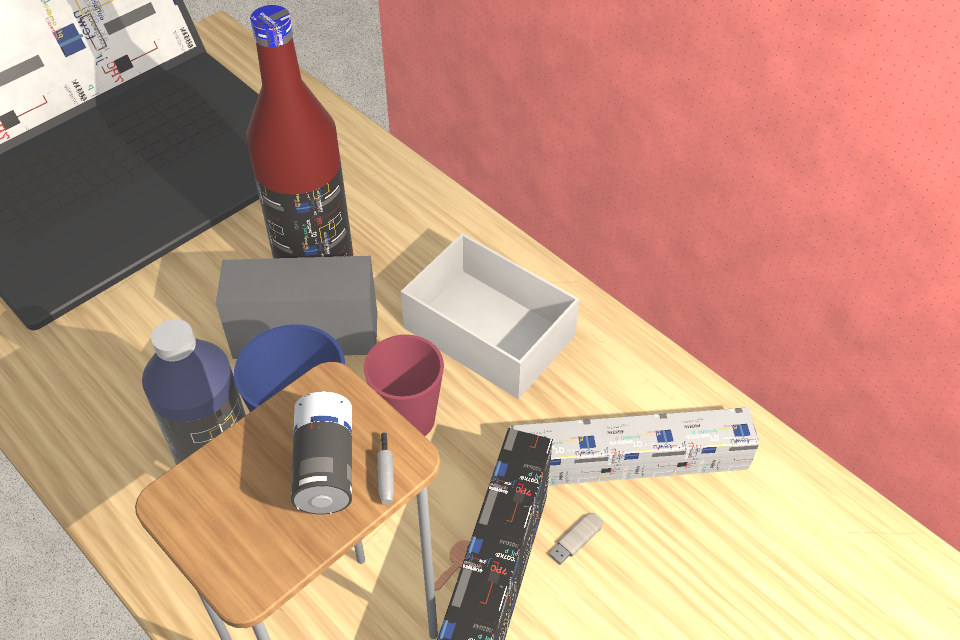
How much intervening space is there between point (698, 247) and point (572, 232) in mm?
235

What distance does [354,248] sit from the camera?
3.456 ft

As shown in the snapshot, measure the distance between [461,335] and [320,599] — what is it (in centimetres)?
25.7

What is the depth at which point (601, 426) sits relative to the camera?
0.869m

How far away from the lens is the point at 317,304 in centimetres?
91.0

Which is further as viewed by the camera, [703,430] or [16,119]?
[16,119]

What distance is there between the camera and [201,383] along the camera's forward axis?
79.5 centimetres

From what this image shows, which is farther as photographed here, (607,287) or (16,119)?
(607,287)

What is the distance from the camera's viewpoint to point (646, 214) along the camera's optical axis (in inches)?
52.24

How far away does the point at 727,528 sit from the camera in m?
0.860

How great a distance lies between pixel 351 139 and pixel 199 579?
2.248 feet

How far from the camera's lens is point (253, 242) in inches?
41.66

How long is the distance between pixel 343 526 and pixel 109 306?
527 mm

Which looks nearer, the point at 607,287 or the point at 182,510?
the point at 182,510

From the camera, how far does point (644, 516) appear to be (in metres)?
0.867

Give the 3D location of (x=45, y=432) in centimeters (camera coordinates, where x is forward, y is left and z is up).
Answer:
(91.6, 38.1, -9.9)

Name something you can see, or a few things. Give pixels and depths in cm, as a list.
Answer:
- plug [385, 472]: 59.0 cm
- laptop [109, 146]: 112.8 cm

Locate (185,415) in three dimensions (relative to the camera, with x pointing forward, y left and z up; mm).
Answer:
(802, 226, -73)
